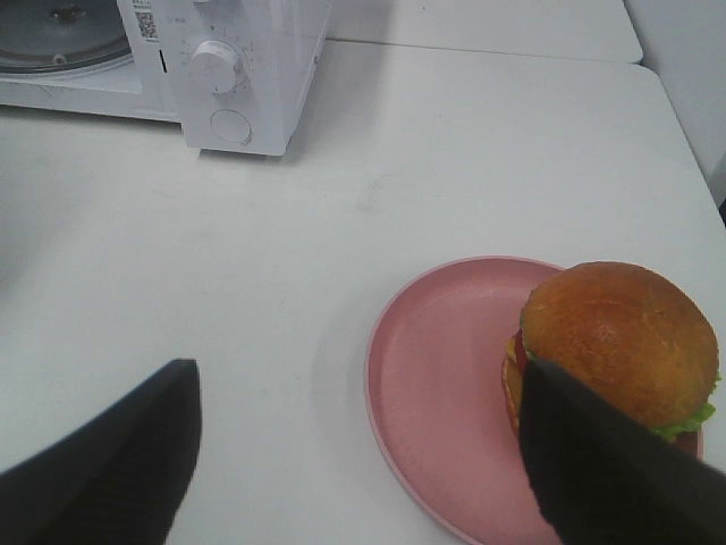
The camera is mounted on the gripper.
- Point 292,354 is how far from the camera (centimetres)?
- 40.1 cm.
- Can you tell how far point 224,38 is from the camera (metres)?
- 0.439 m.
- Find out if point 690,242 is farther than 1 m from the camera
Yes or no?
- No.
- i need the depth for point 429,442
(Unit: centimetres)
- 35.7 cm.
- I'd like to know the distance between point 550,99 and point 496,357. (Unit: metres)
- 0.350 m.
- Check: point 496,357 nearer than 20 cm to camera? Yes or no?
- No.
